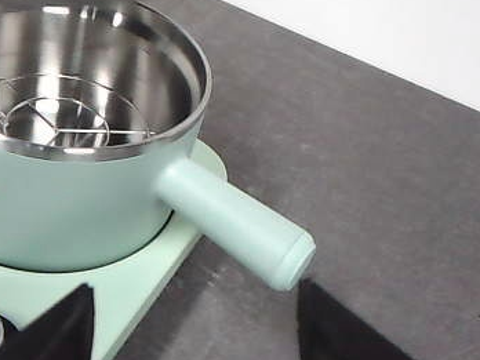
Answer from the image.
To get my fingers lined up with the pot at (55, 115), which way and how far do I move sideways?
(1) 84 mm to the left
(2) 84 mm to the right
1
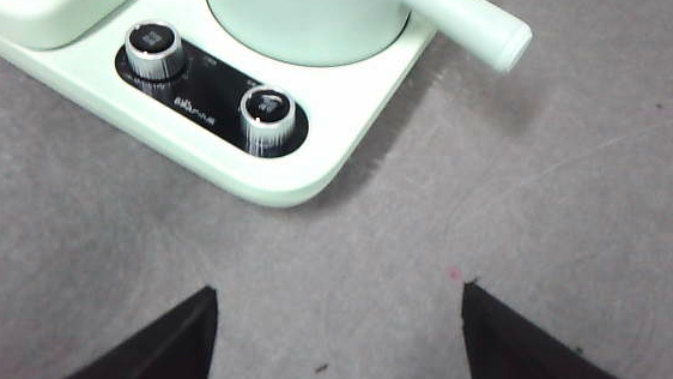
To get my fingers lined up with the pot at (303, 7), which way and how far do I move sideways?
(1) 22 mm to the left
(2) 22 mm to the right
1
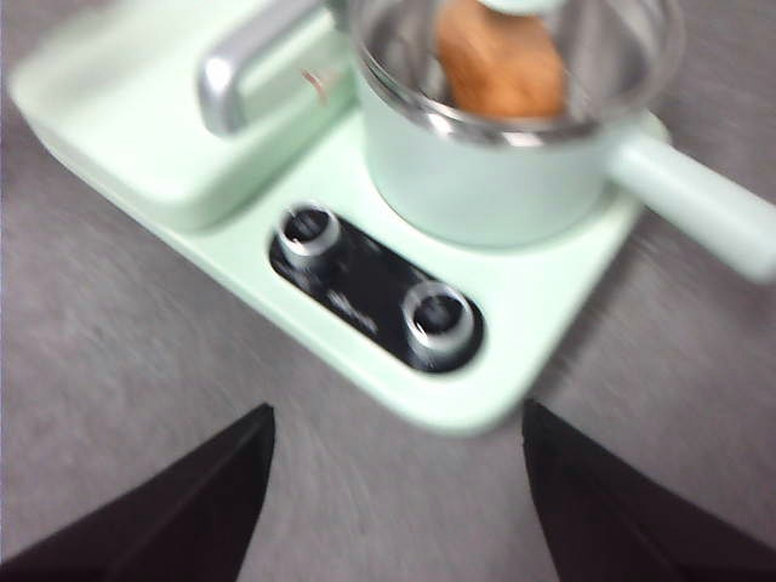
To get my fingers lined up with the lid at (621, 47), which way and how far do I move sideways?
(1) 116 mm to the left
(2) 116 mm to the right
2
